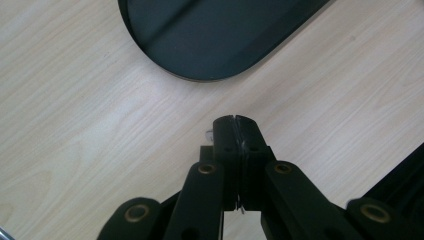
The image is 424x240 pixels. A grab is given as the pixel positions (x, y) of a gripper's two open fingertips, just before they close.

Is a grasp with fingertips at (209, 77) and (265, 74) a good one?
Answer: No

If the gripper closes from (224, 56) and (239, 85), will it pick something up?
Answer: No

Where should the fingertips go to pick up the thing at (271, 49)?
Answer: [[247, 51], [260, 73]]

